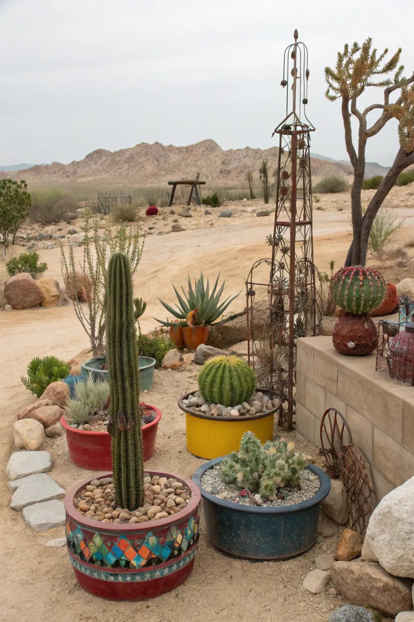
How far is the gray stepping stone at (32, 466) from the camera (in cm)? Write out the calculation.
Opposite edges: (6, 469), (51, 457)
Actual size ≈ 39.1 cm
Apparent size = sqrt((51 - 6)^2 + (469 - 457)^2) = 47 px
Focal length ≈ 600 px
Distance = focal length * actual size / apparent size = 600 * 39.1 / 47 = 499.1 cm
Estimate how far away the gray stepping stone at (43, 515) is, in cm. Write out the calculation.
Opposite edges: (24, 520), (65, 510)
Actual size ≈ 29.8 cm
Apparent size = sqrt((65 - 24)^2 + (520 - 510)^2) = 42 px
Distance = focal length * actual size / apparent size = 600 * 29.8 / 42 = 425.7 cm
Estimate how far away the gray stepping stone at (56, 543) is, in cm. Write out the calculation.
Opposite edges: (45, 544), (66, 542)
Actual size ≈ 13.8 cm
Apparent size = sqrt((66 - 45)^2 + (544 - 542)^2) = 21 px
Distance = focal length * actual size / apparent size = 600 * 13.8 / 21 = 394.3 cm
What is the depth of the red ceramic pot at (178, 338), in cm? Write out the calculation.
Opposite edges: (174, 324), (179, 349)
Actual size ≈ 36.3 cm
Apparent size = sqrt((179 - 174)^2 + (349 - 324)^2) = 25 px
Distance = focal length * actual size / apparent size = 600 * 36.3 / 25 = 871.2 cm
